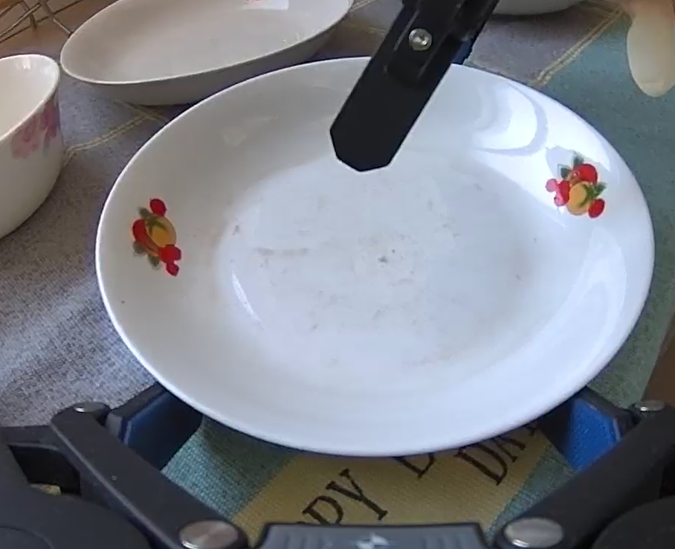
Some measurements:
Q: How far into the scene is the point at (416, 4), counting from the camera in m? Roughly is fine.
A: ~0.12 m
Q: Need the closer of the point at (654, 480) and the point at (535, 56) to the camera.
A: the point at (654, 480)
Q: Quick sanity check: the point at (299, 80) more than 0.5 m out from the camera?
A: no
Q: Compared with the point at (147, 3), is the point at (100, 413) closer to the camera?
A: yes
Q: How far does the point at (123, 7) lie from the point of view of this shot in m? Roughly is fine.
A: ~0.33 m
